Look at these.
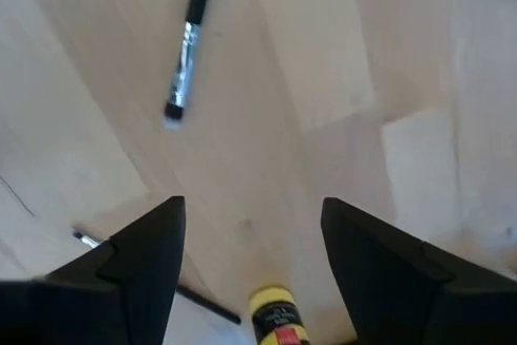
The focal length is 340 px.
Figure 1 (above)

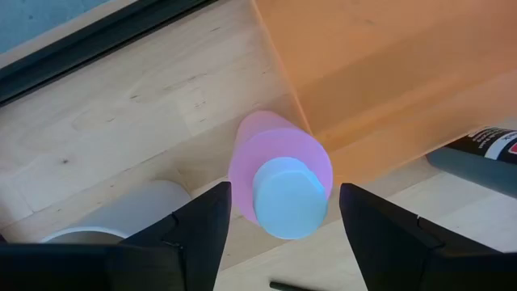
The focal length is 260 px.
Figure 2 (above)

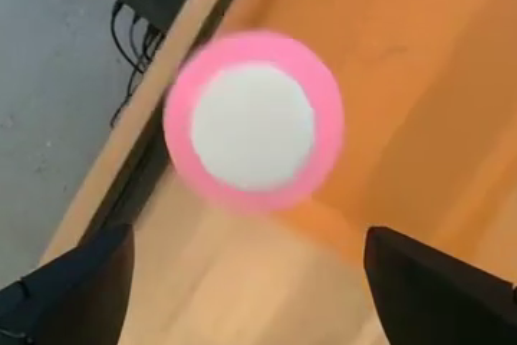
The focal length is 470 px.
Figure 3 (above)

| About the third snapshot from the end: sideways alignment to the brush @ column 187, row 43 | 0.029 m to the left |
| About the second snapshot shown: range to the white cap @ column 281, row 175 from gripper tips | 0.018 m |
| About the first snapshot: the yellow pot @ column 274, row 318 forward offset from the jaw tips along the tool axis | 0.079 m |
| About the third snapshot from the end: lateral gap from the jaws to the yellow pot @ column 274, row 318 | 0.022 m to the right |
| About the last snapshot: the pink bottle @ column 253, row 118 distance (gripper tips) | 0.030 m |
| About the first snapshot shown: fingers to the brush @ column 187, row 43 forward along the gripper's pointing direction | 0.079 m |
